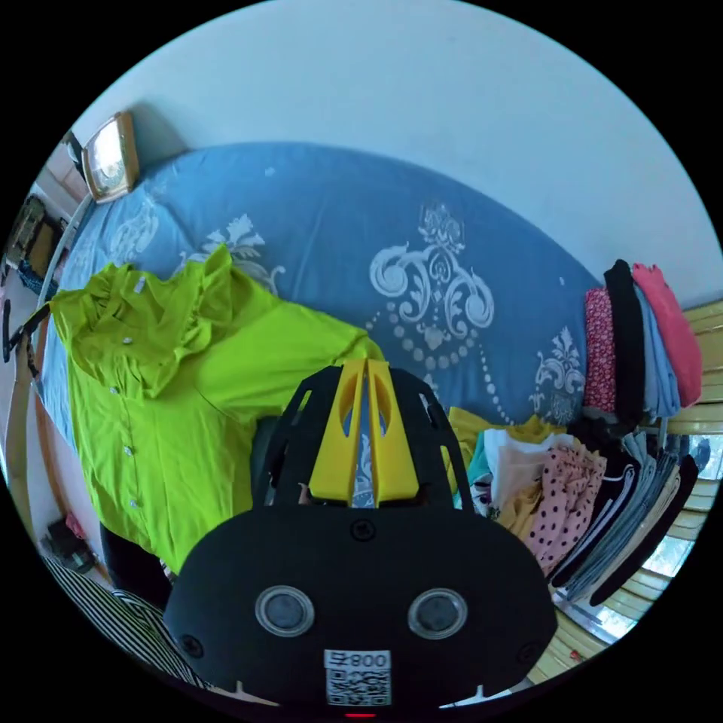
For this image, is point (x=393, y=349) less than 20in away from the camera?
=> yep
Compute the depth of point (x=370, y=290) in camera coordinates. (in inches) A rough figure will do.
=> Point (x=370, y=290) sits about 11in away.
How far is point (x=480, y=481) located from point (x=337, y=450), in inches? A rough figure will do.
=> 9in or so.
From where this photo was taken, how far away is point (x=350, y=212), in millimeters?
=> It's 294mm away.
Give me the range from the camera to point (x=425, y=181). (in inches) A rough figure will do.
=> Roughly 13in from the viewpoint.
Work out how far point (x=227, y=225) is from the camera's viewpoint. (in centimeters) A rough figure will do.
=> It's roughly 27cm from the lens.
